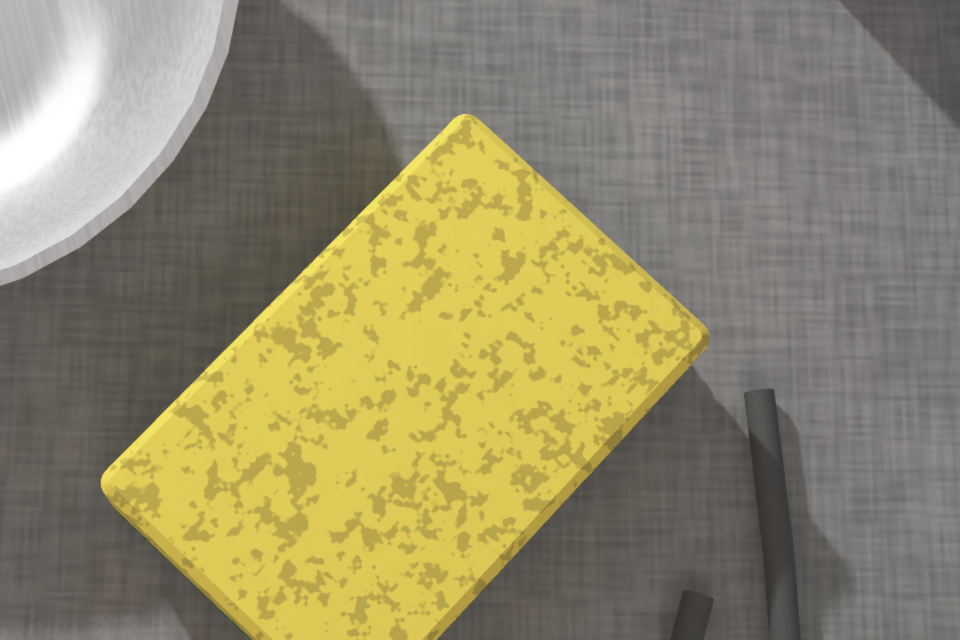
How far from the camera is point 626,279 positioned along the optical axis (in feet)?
1.47

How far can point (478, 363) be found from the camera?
440 millimetres

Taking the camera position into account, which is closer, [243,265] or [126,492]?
[126,492]

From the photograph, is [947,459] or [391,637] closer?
[391,637]

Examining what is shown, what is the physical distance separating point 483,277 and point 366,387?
3.3 cm

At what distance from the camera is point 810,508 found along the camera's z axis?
1.542ft

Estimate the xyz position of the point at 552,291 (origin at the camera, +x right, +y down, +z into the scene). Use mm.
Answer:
(15, -6, 445)

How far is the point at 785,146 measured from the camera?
0.49m

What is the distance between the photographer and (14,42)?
18.66 inches

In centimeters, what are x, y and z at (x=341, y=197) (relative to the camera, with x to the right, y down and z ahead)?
(-3.0, -2.6, 47.6)

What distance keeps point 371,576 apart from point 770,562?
3.45 inches

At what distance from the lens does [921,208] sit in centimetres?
48.6

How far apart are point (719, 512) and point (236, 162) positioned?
5.04 inches

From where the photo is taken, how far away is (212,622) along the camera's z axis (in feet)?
1.49

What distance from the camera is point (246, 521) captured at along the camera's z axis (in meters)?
0.43

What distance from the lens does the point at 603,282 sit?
44.6 cm

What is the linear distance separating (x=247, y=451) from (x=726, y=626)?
109 millimetres

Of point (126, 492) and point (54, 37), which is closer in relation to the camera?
point (126, 492)

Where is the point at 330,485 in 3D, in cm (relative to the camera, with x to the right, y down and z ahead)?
(-2.9, 3.3, 43.3)

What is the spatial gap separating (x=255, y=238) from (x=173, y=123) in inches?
1.55

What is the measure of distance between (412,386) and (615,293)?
4.5 centimetres
